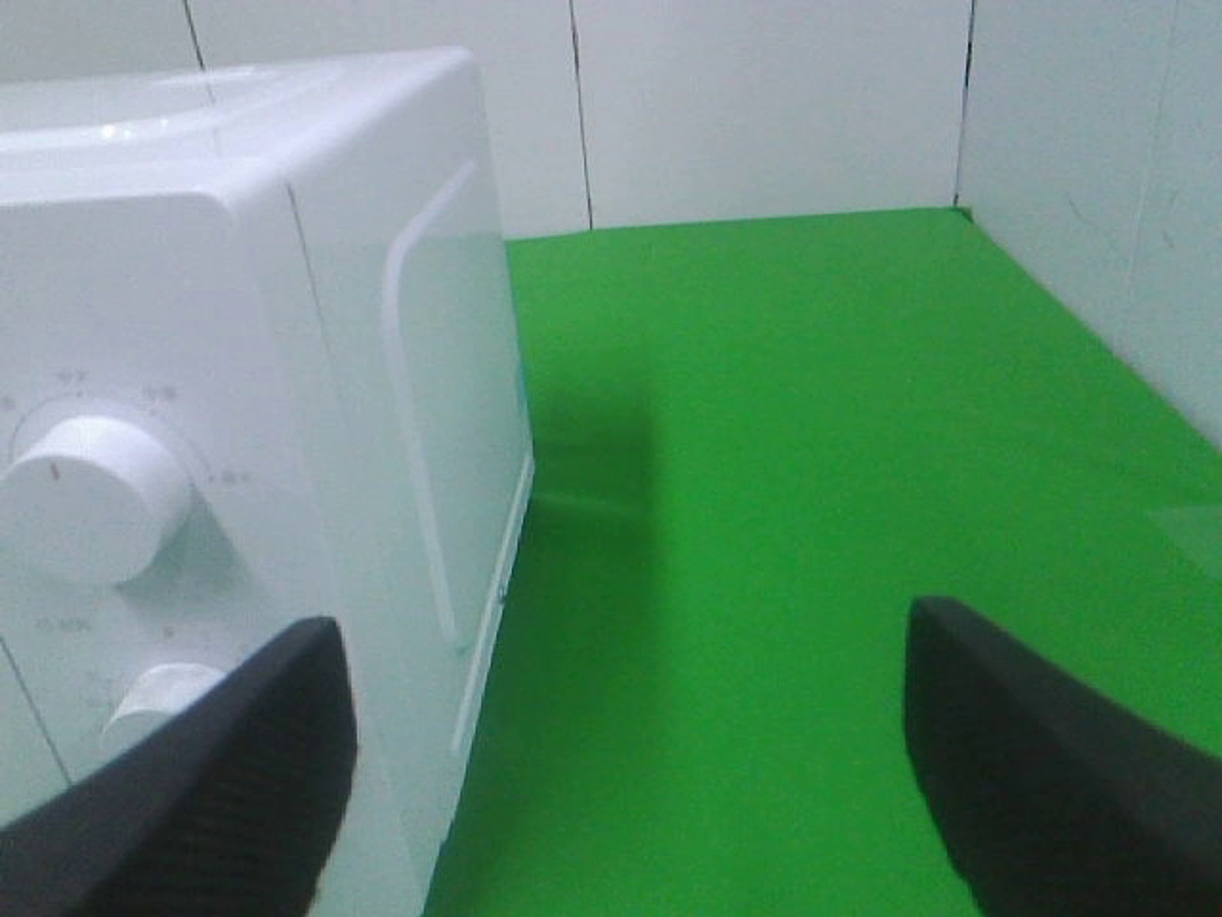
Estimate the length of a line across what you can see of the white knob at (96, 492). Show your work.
Real span ≈ 4.1 cm
Opposite edges: (40, 568), (142, 432)
Span in the image = √((142 − 40)² + (568 − 432)²) = 170 px
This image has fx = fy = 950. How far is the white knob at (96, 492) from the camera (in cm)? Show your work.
Depth = focal length × real span ÷ span in the image = 950 × 4.1 ÷ 170 = 22.9 cm
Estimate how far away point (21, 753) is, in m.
0.28
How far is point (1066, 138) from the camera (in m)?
0.71
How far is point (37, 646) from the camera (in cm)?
25.7
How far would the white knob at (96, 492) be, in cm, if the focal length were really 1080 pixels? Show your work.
Depth = focal length × real span ÷ span in the image = 1080 × 4.1 ÷ 170 = 26.0 cm
